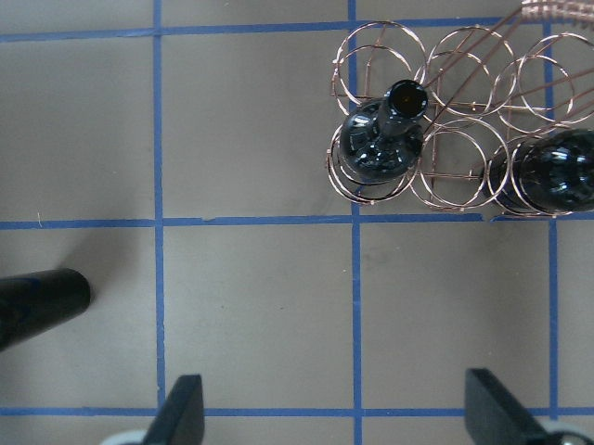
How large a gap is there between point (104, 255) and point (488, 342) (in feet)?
1.598

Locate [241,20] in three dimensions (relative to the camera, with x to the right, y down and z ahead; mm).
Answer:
(-75, -246, 529)

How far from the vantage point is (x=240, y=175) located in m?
0.531

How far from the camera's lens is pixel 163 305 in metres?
0.536

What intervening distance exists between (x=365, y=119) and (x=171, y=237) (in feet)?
0.997

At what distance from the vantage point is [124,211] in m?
0.537

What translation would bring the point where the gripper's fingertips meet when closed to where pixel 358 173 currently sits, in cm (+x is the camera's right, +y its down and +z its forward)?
(3.8, -10.0, 21.4)

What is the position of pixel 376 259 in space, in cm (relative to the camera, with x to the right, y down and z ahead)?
(9.0, 4.9, 52.6)

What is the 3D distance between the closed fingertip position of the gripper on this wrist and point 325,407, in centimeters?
40.8

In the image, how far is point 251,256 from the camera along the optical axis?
1.744 feet

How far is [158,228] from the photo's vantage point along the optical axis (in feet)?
1.757

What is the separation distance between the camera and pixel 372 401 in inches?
20.75

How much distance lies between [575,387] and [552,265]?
5.99 inches

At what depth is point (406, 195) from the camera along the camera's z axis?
0.524 metres

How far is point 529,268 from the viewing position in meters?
0.519

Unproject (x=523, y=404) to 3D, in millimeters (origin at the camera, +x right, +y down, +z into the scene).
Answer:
(270, 226, 521)

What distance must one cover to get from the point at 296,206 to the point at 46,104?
341 mm

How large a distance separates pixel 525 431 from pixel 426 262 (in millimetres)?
424

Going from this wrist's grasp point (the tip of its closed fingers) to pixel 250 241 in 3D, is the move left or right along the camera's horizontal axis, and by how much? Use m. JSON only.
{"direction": "left", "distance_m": 0.076}

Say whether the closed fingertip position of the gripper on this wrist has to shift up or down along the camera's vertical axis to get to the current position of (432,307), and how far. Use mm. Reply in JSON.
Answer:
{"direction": "down", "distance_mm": 47}

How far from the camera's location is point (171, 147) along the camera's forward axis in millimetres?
534

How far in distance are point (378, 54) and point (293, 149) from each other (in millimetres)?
155
